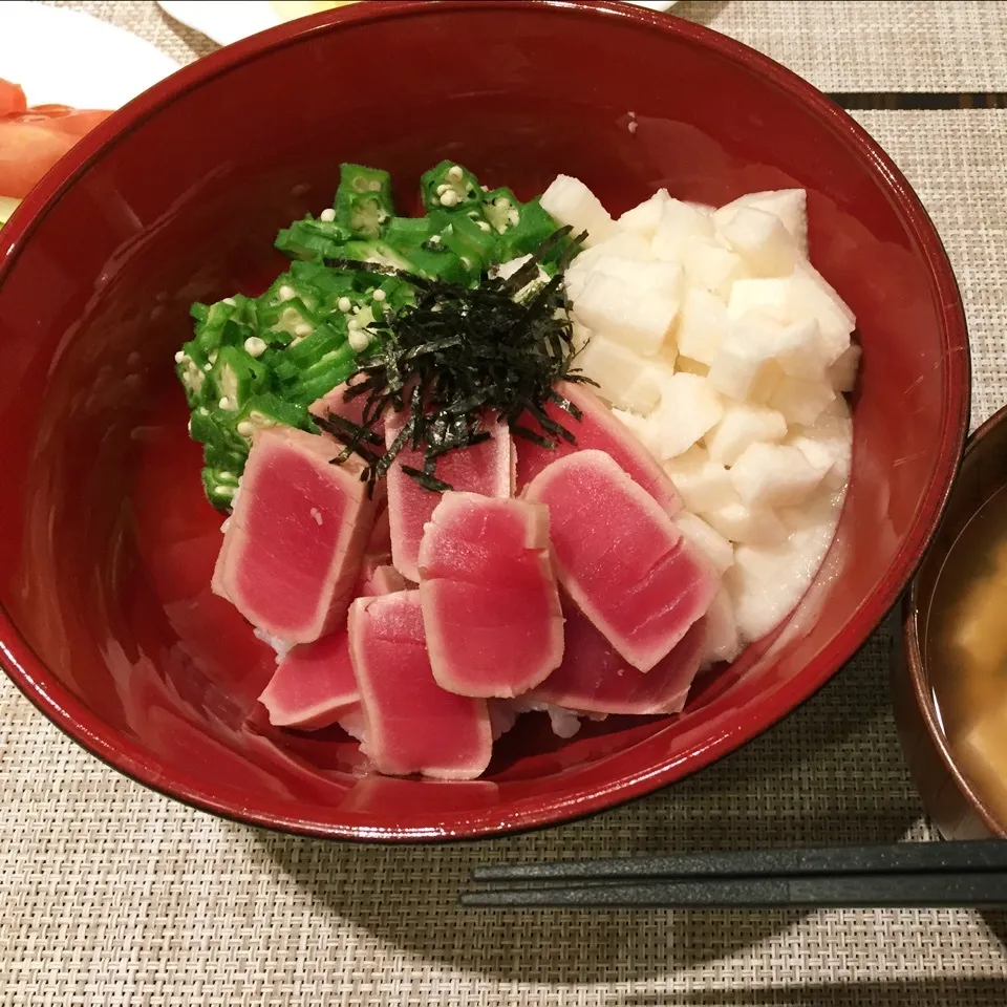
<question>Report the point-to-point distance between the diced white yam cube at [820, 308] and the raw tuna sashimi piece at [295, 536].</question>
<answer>roughly 103 mm</answer>
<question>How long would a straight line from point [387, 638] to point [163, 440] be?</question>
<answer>About 77 mm.</answer>
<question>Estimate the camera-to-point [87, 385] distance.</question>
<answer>Estimated at 270 mm.</answer>
